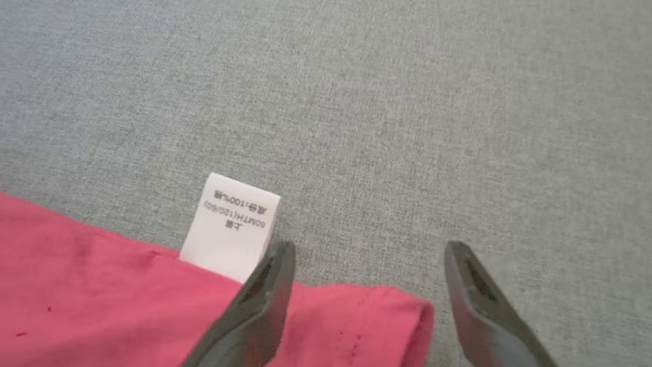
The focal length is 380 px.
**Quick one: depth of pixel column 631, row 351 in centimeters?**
11.7cm

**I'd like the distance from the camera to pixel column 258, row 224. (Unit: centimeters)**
13.9cm

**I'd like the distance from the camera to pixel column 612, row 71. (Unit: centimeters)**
18.6cm

